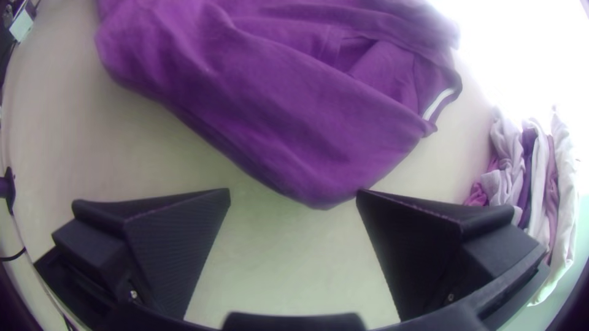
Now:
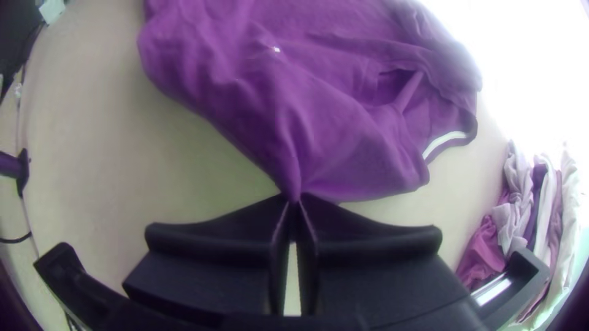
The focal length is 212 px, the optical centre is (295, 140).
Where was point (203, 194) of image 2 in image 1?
[160, 182]
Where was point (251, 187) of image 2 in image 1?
[205, 170]
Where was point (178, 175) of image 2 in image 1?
[136, 165]
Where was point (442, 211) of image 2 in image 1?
[423, 181]
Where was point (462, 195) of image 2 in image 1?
[445, 163]
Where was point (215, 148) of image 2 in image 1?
[168, 133]
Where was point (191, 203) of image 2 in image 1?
[150, 192]
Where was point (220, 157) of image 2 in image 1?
[173, 143]
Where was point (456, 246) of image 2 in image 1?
hidden
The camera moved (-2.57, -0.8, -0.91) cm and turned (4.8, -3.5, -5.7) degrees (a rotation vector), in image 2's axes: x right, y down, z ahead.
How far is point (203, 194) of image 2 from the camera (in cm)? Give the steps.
Same point in image 1: (160, 182)
Lens distortion: too large to triangulate
Estimated depth ~ 14.1 cm
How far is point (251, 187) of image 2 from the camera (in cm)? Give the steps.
Same point in image 1: (205, 170)
Lens distortion: too large to triangulate
Estimated depth ~ 15.0 cm
